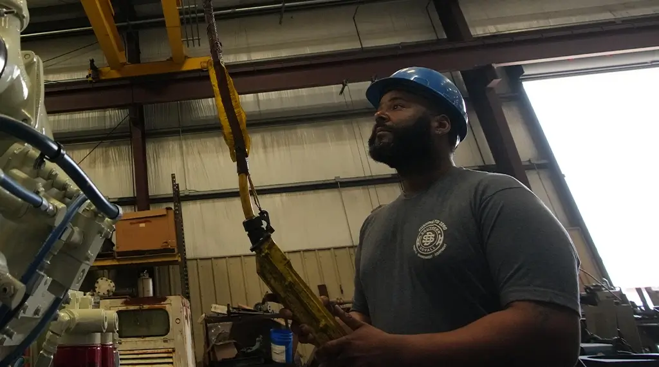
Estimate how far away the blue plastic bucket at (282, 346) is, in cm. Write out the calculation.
Edge pixels: (281, 328), (281, 363)
True size ≈ 27.5 cm
Size in the image = 363 - 328 = 35 px
Focal length ≈ 400 px
Depth = focal length · true size / size in the image = 400 · 27.5 / 35 = 314.3 cm
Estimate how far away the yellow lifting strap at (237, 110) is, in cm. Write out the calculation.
Edge pixels: (210, 60), (235, 161)
True size ≈ 30.9 cm
Size in the image = √((235 - 210)² + (161 - 60)²) = 104 px
Depth = focal length · true size / size in the image = 400 · 30.9 / 104 = 118.8 cm
